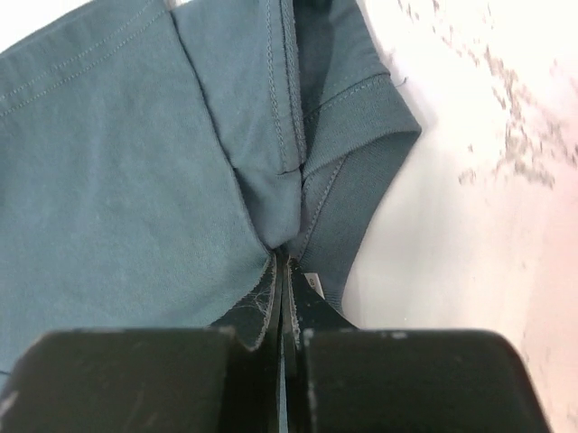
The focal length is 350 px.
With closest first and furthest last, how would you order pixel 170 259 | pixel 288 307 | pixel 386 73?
1. pixel 288 307
2. pixel 386 73
3. pixel 170 259

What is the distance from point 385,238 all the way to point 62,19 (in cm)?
18.7

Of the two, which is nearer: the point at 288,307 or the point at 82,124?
the point at 288,307

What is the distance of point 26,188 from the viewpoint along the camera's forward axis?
0.18 m

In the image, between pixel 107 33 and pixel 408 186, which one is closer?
pixel 408 186

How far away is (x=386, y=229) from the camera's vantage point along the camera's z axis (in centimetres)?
14.7

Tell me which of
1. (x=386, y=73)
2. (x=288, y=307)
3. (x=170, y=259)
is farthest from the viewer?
(x=170, y=259)

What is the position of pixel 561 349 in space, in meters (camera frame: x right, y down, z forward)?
(0.106, 0.051, 0.136)

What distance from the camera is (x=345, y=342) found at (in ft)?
0.11

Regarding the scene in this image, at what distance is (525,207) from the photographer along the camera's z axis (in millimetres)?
135

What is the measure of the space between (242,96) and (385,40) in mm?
63

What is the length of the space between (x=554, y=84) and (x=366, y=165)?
74mm

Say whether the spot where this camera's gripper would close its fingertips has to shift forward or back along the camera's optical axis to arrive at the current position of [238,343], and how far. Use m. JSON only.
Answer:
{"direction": "back", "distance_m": 0.110}

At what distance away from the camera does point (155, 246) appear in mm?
159

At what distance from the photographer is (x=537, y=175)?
0.437 ft

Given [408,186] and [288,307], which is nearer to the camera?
[288,307]

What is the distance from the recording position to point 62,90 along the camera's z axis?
0.572 feet

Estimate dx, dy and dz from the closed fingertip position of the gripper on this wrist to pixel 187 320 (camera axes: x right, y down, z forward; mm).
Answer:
(-43, 26, 9)

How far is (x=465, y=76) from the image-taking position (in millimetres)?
137

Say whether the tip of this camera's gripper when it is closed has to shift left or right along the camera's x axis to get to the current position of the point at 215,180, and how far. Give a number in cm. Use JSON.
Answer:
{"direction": "left", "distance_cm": 2.9}

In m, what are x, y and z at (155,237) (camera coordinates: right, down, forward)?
(-0.060, 0.009, 0.160)

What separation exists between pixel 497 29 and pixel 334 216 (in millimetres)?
95

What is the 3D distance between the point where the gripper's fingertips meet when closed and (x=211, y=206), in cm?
4.0

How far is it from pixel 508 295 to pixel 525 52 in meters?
0.09

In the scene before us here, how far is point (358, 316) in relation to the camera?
153 mm

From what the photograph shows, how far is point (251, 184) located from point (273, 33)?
0.06 meters

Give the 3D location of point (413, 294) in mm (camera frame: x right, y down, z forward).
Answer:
(52, 32, 147)
